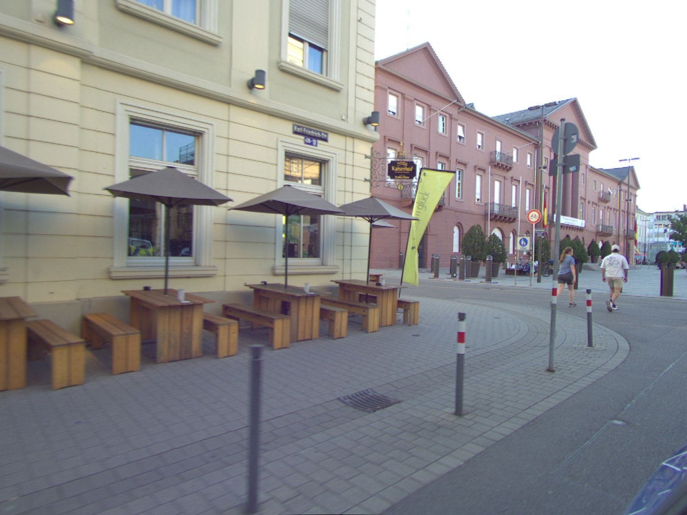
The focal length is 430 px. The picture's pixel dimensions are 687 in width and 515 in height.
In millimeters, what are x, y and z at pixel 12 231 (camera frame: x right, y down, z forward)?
(-4254, -321, 5372)

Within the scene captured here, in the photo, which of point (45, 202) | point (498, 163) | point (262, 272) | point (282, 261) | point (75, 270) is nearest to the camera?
point (45, 202)

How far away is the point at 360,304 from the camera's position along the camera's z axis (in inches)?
378

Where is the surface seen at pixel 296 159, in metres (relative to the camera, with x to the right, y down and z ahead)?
(-1.03, -2.04, 9.20)

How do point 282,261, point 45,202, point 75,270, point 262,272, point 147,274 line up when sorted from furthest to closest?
point 282,261, point 262,272, point 147,274, point 75,270, point 45,202

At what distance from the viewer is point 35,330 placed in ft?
16.1

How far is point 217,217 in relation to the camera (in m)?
7.47

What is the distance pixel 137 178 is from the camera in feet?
17.1

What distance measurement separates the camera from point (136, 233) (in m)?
15.6

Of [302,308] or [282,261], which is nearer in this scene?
[302,308]

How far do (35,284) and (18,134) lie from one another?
1.87 metres

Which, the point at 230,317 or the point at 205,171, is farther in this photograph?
the point at 205,171

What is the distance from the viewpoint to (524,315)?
1049cm

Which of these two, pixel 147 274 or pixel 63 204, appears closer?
pixel 63 204

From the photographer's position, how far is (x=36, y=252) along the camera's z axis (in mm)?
5542

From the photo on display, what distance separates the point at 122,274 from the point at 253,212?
8.27ft

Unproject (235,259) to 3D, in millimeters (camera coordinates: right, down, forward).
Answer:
(-1977, 43, 7714)

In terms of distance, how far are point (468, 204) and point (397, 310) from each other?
33949 millimetres

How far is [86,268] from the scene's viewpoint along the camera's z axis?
6.04 metres

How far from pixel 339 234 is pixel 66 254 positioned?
5262 millimetres

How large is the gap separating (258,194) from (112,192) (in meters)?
2.95

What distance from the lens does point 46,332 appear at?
4875 millimetres

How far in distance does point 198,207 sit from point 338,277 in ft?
11.4
